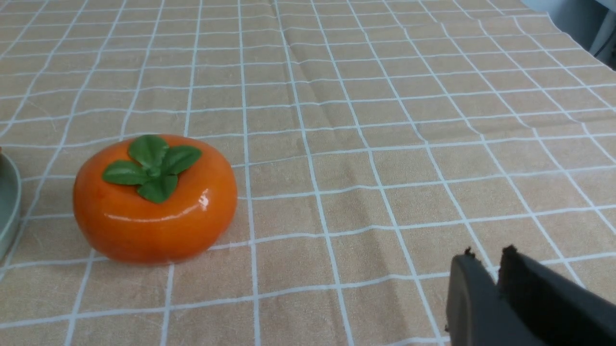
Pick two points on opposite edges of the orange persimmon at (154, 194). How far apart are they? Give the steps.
True size ≈ 7.5 cm
Opposite edges: (153, 135), (157, 264)
Size in the image = √((157 − 153)² + (264 − 135)²) = 129 px
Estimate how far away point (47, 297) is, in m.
0.240
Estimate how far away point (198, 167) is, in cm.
24.1
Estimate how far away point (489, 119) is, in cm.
37.7
